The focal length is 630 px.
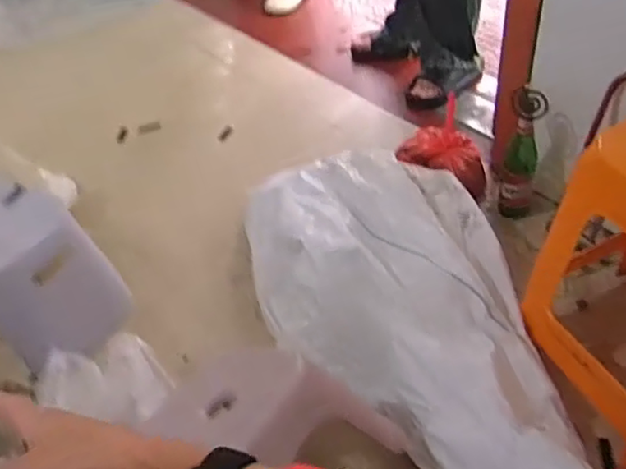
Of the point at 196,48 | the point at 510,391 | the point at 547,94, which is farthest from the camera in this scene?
the point at 196,48

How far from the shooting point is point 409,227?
1159 millimetres

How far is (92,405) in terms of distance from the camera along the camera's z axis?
1078 millimetres

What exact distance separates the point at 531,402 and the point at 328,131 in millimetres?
877

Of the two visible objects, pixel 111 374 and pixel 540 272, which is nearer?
pixel 540 272

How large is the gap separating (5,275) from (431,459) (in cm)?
74.6

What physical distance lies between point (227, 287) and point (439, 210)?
0.472m

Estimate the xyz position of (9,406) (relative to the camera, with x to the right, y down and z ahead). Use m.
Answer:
(-0.202, 0.117, 0.469)

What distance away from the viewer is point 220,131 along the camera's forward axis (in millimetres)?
1732

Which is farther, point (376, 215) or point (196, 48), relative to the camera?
point (196, 48)

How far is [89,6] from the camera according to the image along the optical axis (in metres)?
2.379

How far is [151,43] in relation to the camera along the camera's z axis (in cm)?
220.4

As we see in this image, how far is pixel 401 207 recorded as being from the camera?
3.852ft

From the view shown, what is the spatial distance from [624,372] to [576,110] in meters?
0.551

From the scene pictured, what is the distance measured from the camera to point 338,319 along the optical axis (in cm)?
108.5

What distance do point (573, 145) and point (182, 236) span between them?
2.929ft

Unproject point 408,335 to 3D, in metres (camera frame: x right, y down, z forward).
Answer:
(0.157, 0.164, 1.018)

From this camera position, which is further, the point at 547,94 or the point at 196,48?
the point at 196,48

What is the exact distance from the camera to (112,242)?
1.462 metres

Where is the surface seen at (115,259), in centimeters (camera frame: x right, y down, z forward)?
(-40.9, 5.4, 142.8)

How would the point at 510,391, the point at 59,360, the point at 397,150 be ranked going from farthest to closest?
1. the point at 397,150
2. the point at 59,360
3. the point at 510,391

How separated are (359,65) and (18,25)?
115.5cm

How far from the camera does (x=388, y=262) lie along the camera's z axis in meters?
1.110
